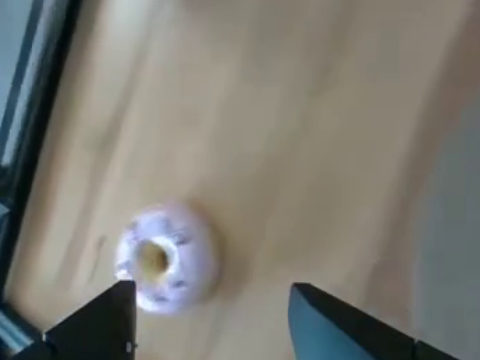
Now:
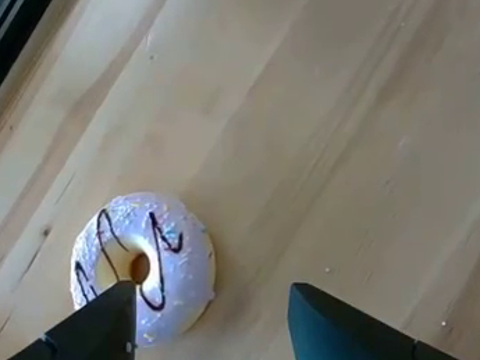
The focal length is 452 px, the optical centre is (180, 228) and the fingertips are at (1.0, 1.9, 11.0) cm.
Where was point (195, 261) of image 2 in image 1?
[202, 248]
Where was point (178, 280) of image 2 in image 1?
[191, 264]
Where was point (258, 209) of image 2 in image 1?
[242, 199]
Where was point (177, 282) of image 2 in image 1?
[190, 266]
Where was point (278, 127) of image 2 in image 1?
[246, 131]
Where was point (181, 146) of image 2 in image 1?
[181, 160]
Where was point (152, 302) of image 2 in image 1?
[174, 282]
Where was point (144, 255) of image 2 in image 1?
[164, 250]
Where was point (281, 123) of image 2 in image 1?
[247, 127]
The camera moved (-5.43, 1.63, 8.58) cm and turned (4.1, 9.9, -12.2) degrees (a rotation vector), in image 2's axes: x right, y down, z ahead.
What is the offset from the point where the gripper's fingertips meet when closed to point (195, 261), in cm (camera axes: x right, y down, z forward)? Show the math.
Same point in image 1: (202, 248)
Lens distortion: small
Without the rotation = (202, 248) rotated by (-4.1, -9.9, 12.2) degrees = (116, 277)
Shift in x = 116 - 195 = -79 px
Pixels from centre = 116 - 180 = -64 px
Depth = (focal length · move right - pixels from centre · move ahead) / shift = (452 · (-5.43) - (-64) · 8.58) / (-79) = (-2454.36 - (-549.12)) / (-79) = -1905.24 / (-79) = 24.1 cm
Right of the camera = (x - centre x) · depth / focal length = (195 - 180) · 24.1 / 452 = 0.8 cm
Down from the camera = (y - centre y) · depth / focal length = (261 - 228) · 24.1 / 452 = 1.8 cm
Offset = (right, down, depth) - fingertips = (0.8, 1.8, 24.1) - (1.0, 1.9, 11.0) = (-0.2, -0.1, 13.1) cm
Would the fingertips close on that exact spot? no
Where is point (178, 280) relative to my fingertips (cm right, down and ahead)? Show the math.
Same point in image 1: (191, 264)
Lens distortion: small
Without the rotation = (191, 264) rotated by (-4.1, -9.9, 12.2) degrees = (101, 290)
Shift in x = 101 - 178 = -77 px
Pixels from centre = 101 - 180 = -79 px
Depth = (focal length · move right - pixels from centre · move ahead) / shift = (452 · (-5.43) - (-79) · 8.58) / (-77) = (-2454.36 - (-677.82)) / (-77) = -1776.54 / (-77) = 23.1 cm
Right of the camera = (x - centre x) · depth / focal length = (178 - 180) · 23.1 / 452 = -0.1 cm
Down from the camera = (y - centre y) · depth / focal length = (280 - 228) · 23.1 / 452 = 2.7 cm
Offset = (right, down, depth) - fingertips = (-0.1, 2.7, 23.1) - (1.0, 1.9, 11.0) = (-1.1, 0.8, 12.1) cm
Would the fingertips close on that exact spot? no
